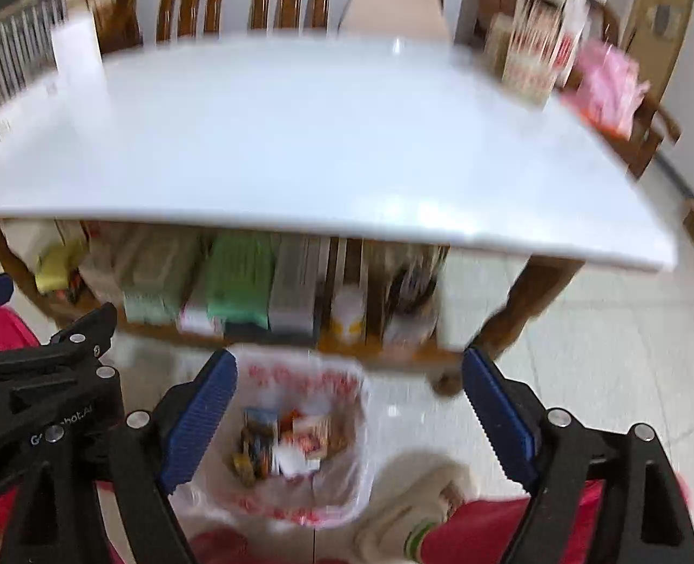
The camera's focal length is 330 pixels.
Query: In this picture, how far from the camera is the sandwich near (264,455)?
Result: not found
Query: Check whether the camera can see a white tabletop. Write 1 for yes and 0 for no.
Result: 1
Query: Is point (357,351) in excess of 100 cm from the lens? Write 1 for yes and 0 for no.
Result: 0
